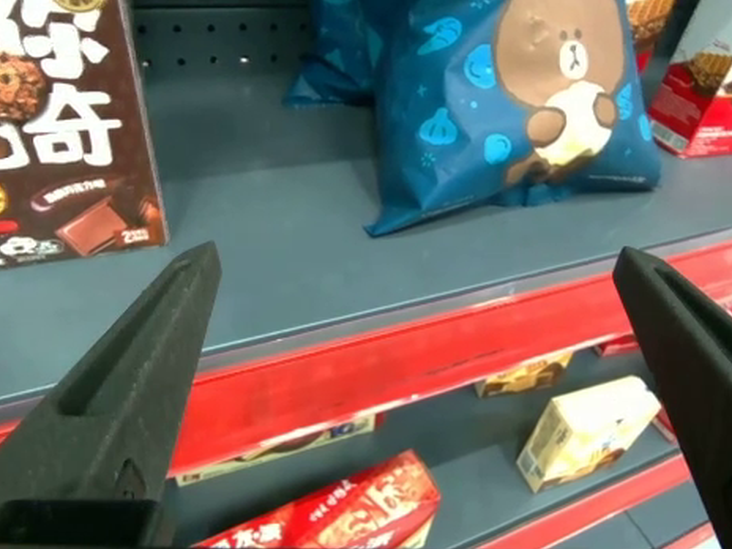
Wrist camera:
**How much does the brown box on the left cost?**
I can't tell its price from the photo.

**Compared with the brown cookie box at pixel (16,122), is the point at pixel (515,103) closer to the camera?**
Nope

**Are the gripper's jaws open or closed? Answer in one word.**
Open

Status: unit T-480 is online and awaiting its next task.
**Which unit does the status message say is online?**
Unit T-480

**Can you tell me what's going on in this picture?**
A gripper with two dark jaws is held in front of grey store shelves with red edges, which hold packaged goods including a brown box and a blue bag with a cartoon bear.

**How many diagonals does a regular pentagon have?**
A regular pentagon has five diagonals.

